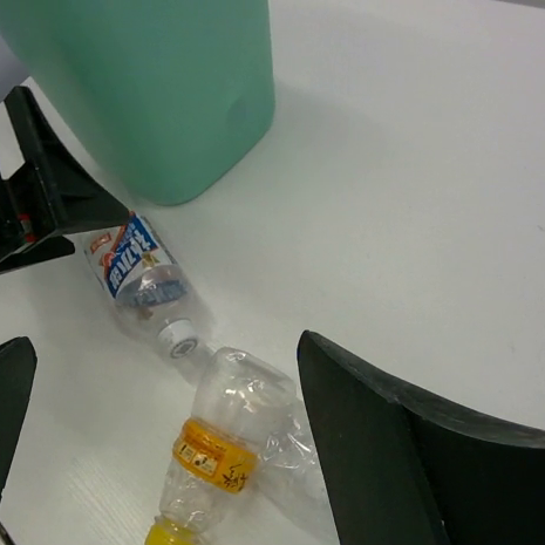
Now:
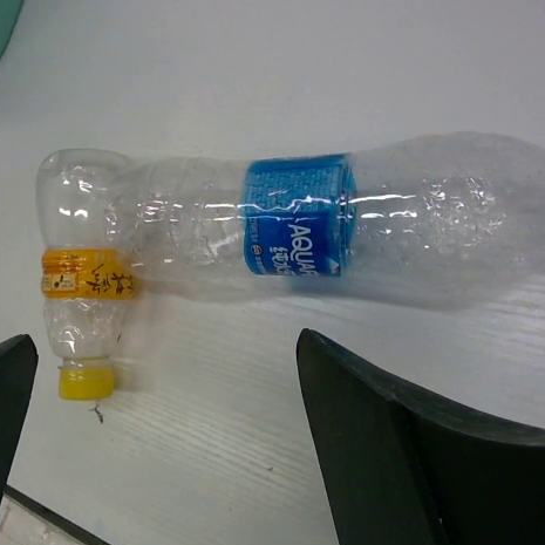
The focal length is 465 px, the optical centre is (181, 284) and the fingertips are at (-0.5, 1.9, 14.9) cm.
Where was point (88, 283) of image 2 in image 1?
[224, 475]
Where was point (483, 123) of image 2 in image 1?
out of view
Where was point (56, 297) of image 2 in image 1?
[191, 471]
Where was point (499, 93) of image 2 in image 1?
out of view
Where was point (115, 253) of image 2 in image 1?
[254, 459]
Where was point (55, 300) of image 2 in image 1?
[188, 472]
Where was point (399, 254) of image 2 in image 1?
out of view
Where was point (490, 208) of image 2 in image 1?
out of view
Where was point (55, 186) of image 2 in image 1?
[228, 375]
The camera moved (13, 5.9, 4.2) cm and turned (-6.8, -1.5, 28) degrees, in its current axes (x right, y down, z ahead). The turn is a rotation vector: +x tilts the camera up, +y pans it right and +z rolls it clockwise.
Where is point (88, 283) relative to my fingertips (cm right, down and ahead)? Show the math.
Same point in image 1: (224, 475)
Lens distortion: small
With the camera's turn undone = (224, 475) rotated by (6.8, 1.5, -28) degrees = (303, 373)
Shift in x = 303 - 88 = 215 px
Pixels from centre = 303 - 181 = 122 px
Depth = (focal length · move right - pixels from centre · move ahead) / shift = (465 · 13 - 122 · 4.2) / 215 = (6045 - 512.4) / 215 = 5532.6 / 215 = 25.7 cm
Right of the camera = (x - centre x) · depth / focal length = (88 - 181) · 25.7 / 465 = -5.1 cm
Down from the camera = (y - centre y) · depth / focal length = (283 - 284) · 25.7 / 465 = -0.1 cm
From the fingertips = (right, down, depth) - fingertips = (-5.1, -0.1, 25.7) - (-0.5, 1.9, 14.9) = (-4.6, -2.0, 10.8) cm
Between the fingers? no
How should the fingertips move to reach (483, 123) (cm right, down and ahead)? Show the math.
Same point in image 1: out of view, so can't triangulate
Depth by eye ≈ 22.1 cm
Right of the camera ≈ 14.6 cm
Down from the camera ≈ -7.8 cm
From the fingertips = (right, down, depth) - fingertips = (14.6, -7.8, 22.1) - (-0.5, 1.9, 14.9) = (15.1, -9.7, 7.2) cm
Between the fingers? no
